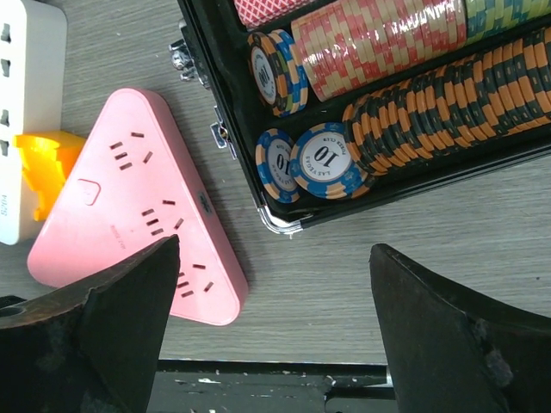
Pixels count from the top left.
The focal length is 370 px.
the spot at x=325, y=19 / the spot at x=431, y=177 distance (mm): 86
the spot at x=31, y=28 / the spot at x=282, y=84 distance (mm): 160
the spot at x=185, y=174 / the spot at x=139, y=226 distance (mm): 42
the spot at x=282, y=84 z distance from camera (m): 0.17
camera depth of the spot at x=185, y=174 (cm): 22
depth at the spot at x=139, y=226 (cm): 22
